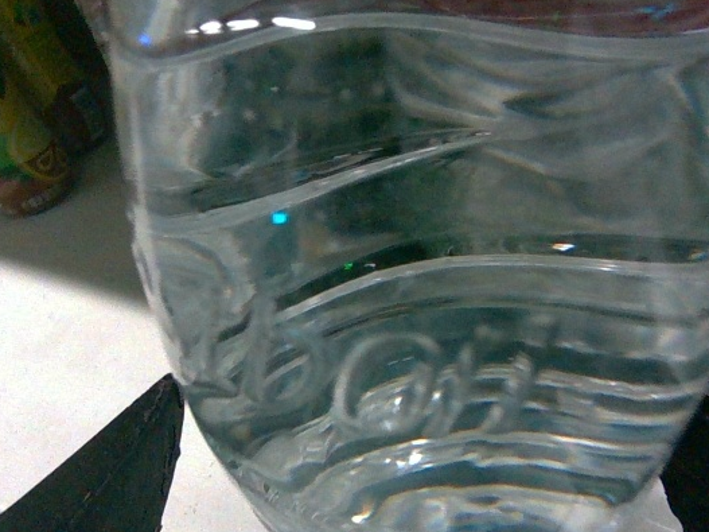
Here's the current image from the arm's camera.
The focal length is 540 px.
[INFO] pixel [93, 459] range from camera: 8 cm
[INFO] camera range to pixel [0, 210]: 36 cm
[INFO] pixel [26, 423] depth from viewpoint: 24 cm
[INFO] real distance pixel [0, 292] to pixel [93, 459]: 30 cm
